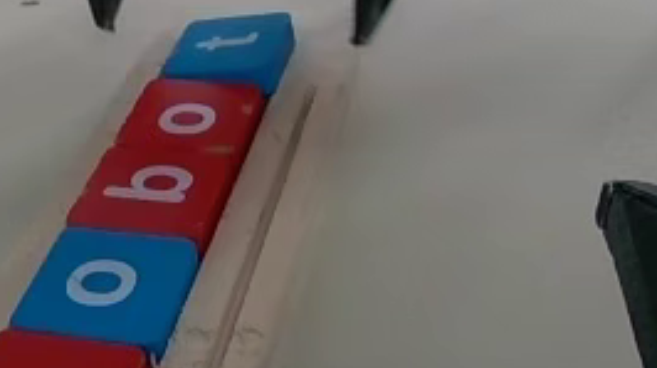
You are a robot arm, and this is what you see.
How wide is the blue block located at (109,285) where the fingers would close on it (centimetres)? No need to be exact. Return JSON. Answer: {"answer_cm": 3}
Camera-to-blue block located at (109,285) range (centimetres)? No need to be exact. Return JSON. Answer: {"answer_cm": 21}
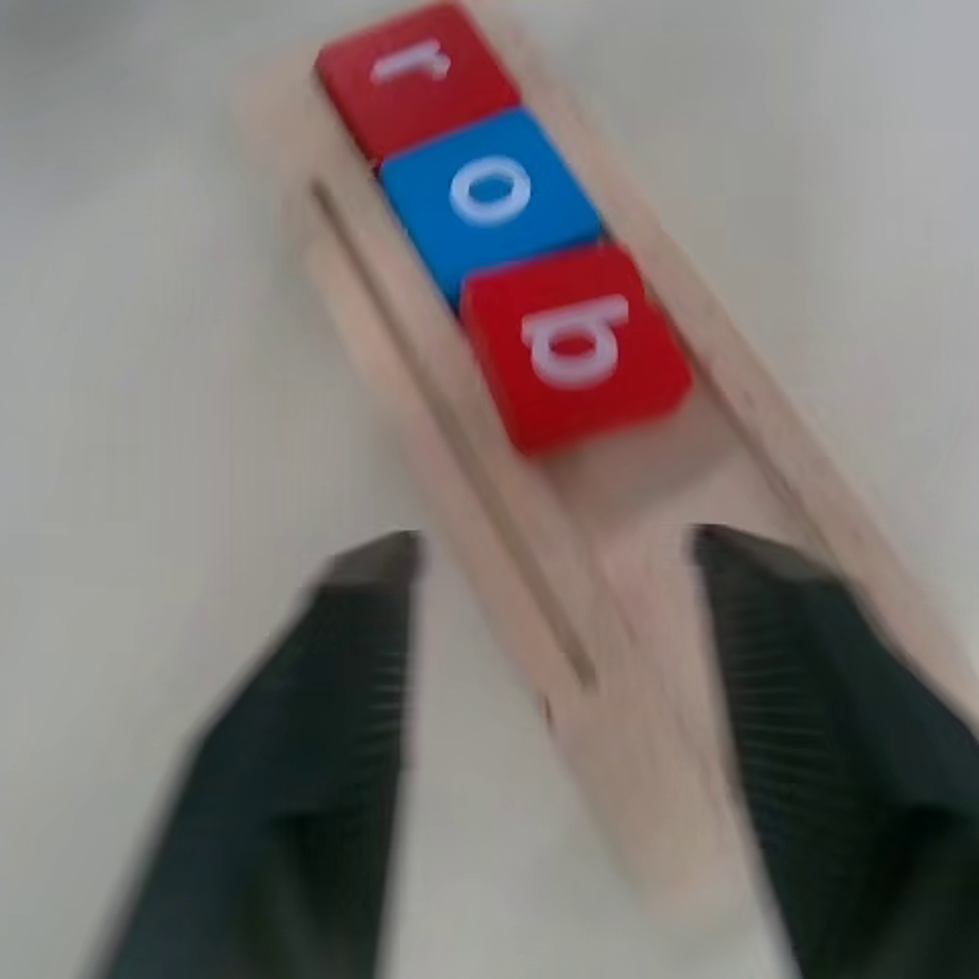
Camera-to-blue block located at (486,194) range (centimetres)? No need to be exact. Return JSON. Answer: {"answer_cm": 14}
